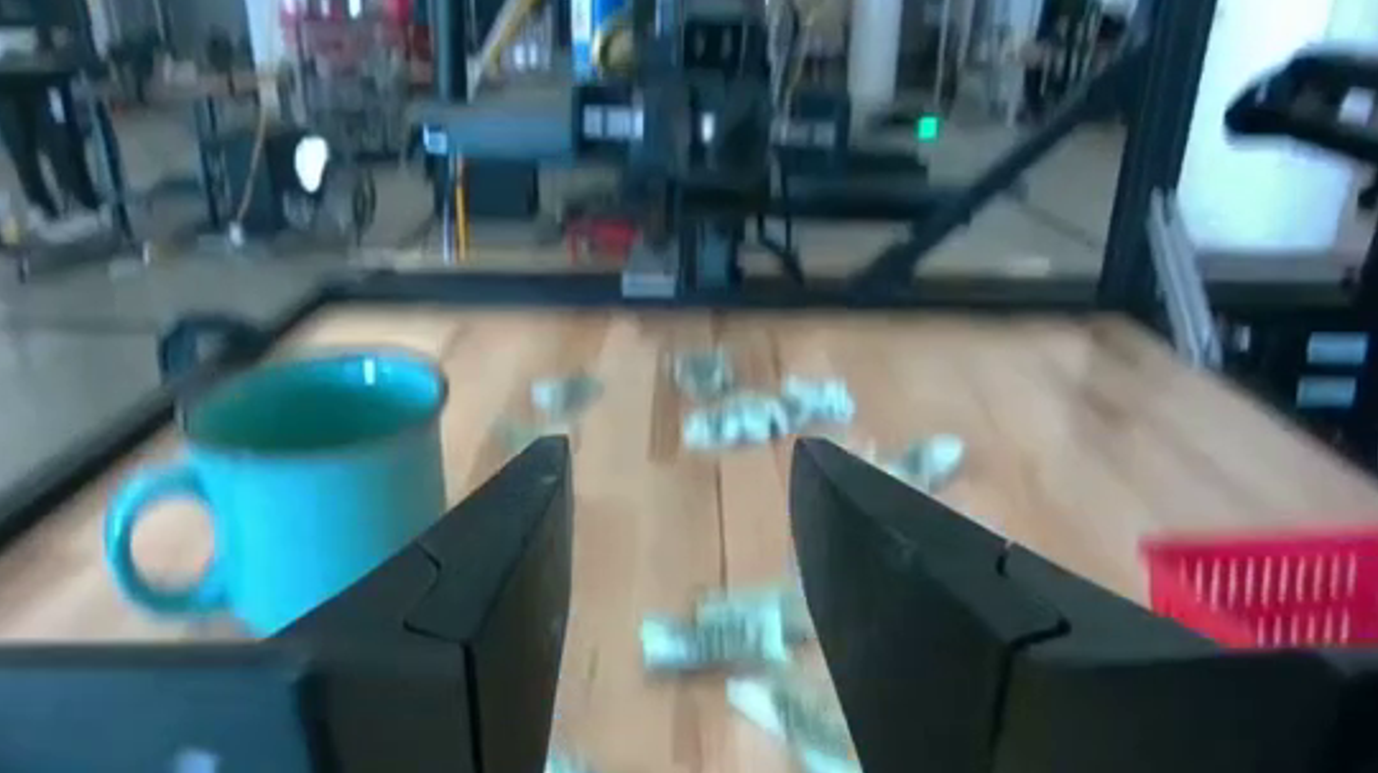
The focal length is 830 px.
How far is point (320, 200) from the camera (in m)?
3.702
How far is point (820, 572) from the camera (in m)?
0.094
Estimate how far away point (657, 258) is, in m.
0.736
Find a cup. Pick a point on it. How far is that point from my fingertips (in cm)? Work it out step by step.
Where the fingertips would meet: at (686, 473), depth: about 11.0 cm
Cup: at (310, 465), depth: about 30.9 cm
Forward = object depth - fingertip depth = 30.9 - 11.0 = 19.9 cm
Right of the fingertips: about -12.2 cm
Down from the fingertips: about 3.2 cm
Total distance = sqrt(forward^2 + right^2 + down^2) = sqrt(19.9^2 + (-12.2)^2 + 3.2^2) = 23.6 cm
